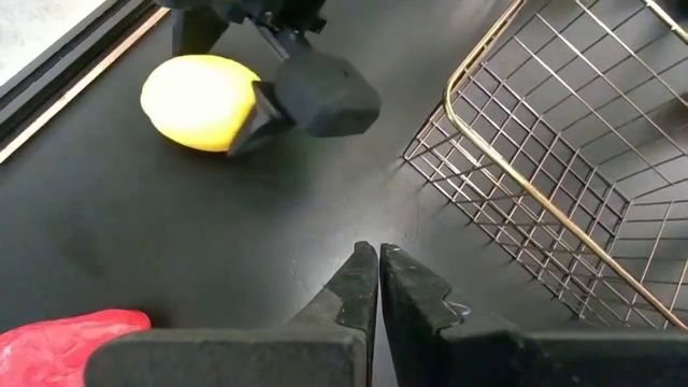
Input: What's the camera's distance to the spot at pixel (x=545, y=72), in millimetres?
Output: I'd estimate 403 mm.
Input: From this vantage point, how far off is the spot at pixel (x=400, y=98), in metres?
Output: The depth is 0.341 m.
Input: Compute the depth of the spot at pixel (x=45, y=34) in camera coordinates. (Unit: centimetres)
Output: Roughly 25.9 cm from the viewpoint.
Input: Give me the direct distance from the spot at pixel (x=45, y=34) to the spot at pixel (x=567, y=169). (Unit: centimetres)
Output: That's roughly 48.8 cm.
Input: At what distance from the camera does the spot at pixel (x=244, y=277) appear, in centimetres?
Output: About 26.7 cm from the camera.
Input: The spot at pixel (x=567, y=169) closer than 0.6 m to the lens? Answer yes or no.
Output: yes
